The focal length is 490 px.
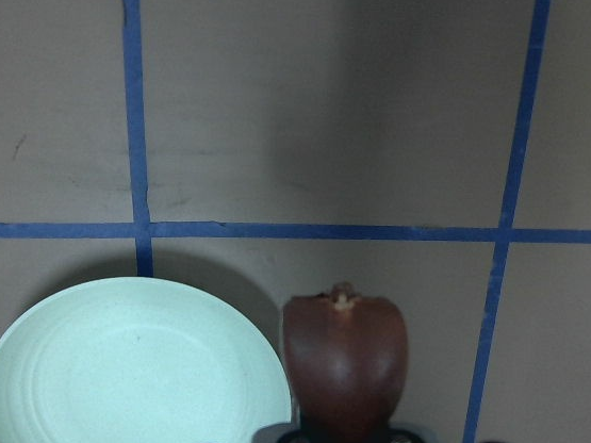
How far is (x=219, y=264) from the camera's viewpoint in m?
0.326

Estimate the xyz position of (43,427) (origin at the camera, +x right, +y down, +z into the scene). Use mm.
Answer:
(-176, 144, 343)

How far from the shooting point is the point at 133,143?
0.301 m

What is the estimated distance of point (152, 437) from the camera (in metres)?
0.354

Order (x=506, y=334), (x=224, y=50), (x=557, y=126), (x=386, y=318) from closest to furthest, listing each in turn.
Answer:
(x=386, y=318), (x=224, y=50), (x=557, y=126), (x=506, y=334)

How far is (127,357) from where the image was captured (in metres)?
0.336

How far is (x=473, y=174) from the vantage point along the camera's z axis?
32.2 centimetres

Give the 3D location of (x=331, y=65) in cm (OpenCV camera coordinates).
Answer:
(2.2, -9.4, 29.7)

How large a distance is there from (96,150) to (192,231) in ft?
0.248

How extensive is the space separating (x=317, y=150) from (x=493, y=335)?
18.8 centimetres

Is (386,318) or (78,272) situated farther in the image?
(78,272)

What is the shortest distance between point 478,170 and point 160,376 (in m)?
0.256

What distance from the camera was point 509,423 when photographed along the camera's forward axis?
1.244ft

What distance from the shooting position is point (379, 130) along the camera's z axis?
0.309 metres

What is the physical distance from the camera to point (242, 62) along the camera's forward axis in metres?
0.292

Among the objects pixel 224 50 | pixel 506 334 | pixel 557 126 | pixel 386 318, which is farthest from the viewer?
pixel 506 334

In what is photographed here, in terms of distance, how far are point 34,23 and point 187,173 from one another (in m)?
0.118

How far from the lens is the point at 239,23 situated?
286 millimetres

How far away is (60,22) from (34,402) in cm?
24.8

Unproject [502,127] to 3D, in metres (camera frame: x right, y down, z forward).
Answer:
(0.132, -0.060, 0.315)

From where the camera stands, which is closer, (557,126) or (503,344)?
(557,126)

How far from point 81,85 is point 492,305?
12.04 inches

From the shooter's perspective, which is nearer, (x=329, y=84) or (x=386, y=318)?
(x=386, y=318)
